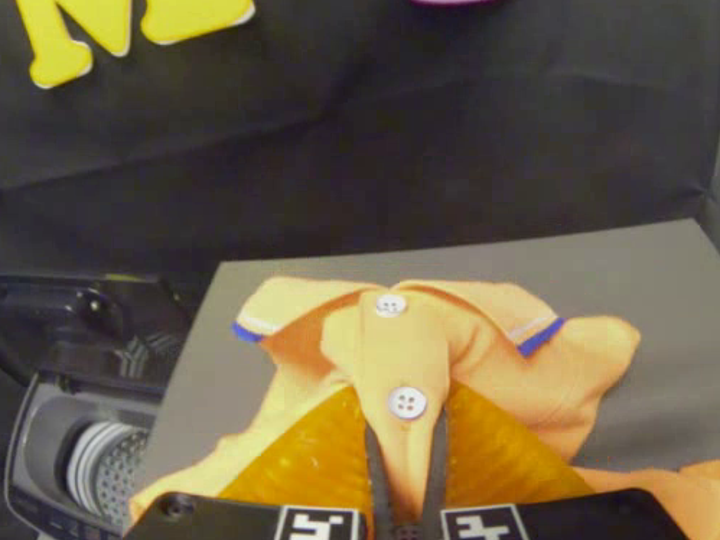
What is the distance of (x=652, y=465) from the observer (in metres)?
0.164

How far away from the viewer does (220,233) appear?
749mm

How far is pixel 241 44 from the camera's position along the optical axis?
49.8cm

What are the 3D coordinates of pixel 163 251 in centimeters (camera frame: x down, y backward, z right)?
(-2.5, -78.6, -35.4)

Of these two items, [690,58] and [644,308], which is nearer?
[644,308]

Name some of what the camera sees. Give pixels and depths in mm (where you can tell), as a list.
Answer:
- orange polo shirt [486,350]
- washing machine [90,465]: 455 mm

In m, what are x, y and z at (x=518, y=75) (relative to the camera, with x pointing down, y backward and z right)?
(-0.290, -0.537, 0.208)

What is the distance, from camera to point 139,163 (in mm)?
634

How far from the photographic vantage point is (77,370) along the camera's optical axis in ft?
1.616

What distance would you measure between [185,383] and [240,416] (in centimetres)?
5.4

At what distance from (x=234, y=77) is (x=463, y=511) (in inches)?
23.38

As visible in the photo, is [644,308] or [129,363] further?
[129,363]

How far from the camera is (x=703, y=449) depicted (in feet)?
0.520

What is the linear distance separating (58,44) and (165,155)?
0.848 ft

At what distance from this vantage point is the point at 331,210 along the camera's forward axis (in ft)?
2.348

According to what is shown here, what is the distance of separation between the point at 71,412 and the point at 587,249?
656mm

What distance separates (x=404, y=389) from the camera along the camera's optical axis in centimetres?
13.4
